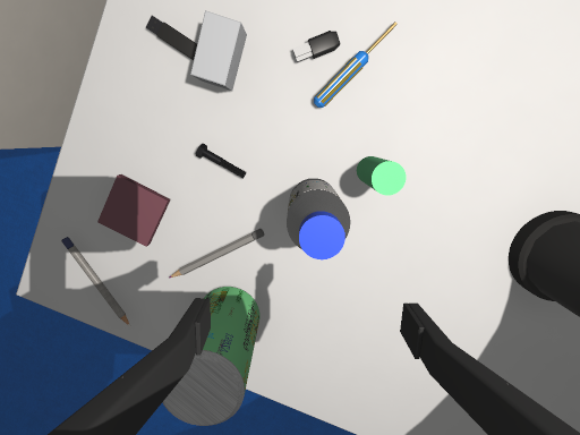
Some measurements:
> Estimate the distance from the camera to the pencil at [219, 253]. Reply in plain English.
It's about 14.1in away.
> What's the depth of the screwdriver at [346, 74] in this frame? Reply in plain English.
It's about 12.3in away.
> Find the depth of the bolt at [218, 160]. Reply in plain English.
Its depth is about 13.2in.
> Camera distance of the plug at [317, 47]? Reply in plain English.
Around 12.2in.
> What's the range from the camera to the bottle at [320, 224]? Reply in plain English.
About 8.9in from the camera.
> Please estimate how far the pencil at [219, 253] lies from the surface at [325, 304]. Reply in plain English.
4.9in
